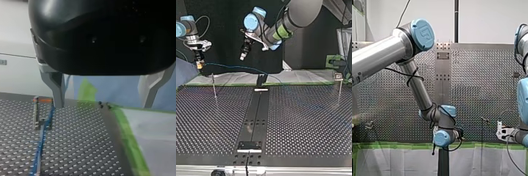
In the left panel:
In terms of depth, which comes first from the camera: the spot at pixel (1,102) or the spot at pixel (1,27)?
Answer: spot at pixel (1,102)
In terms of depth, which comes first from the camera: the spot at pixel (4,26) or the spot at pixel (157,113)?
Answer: spot at pixel (157,113)
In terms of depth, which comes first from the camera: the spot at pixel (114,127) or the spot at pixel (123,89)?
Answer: spot at pixel (114,127)
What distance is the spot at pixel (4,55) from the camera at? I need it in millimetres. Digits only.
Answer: 1186
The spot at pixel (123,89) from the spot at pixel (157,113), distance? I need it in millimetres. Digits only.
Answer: 244
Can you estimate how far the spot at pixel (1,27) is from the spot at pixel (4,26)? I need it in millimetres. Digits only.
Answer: 18
